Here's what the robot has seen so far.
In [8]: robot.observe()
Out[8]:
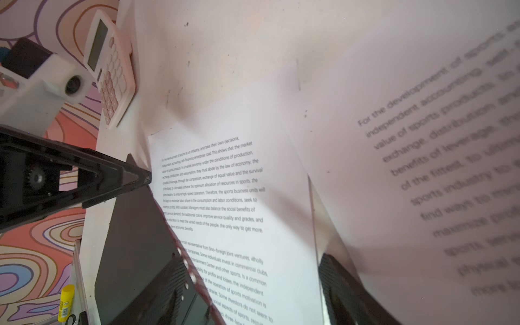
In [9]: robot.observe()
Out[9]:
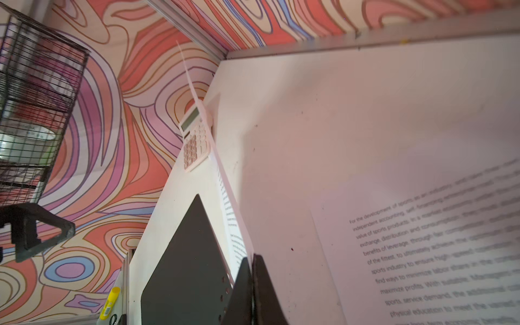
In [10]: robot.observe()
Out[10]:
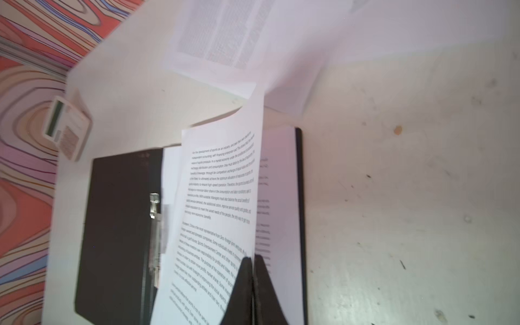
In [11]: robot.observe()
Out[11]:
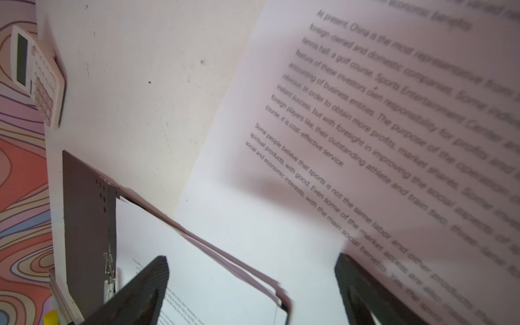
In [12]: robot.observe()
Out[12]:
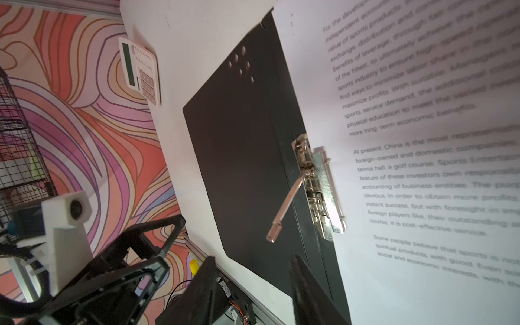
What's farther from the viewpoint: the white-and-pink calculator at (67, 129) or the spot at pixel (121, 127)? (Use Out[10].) white-and-pink calculator at (67, 129)
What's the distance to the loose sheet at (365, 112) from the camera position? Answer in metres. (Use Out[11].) 0.087
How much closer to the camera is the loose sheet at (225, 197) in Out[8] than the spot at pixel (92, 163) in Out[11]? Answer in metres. 0.138
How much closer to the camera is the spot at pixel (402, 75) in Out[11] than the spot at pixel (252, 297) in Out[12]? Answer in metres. 0.281
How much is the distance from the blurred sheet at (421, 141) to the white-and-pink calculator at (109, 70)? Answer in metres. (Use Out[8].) 0.410
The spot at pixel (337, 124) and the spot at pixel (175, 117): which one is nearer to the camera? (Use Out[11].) spot at pixel (337, 124)
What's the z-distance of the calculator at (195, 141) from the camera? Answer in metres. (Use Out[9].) 0.457
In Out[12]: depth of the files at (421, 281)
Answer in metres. 0.128
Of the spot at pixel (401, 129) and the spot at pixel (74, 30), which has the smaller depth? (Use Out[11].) spot at pixel (401, 129)
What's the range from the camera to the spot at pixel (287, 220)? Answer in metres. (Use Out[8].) 0.112
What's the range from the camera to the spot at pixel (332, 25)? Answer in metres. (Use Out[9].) 0.270
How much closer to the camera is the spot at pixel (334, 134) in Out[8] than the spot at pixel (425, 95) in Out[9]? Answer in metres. 0.061
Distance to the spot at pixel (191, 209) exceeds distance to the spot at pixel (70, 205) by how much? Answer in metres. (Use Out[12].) 0.328
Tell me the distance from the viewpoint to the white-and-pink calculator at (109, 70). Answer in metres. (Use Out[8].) 0.308
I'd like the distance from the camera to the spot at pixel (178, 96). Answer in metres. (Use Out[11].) 0.160
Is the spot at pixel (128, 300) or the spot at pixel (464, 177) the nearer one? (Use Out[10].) spot at pixel (464, 177)
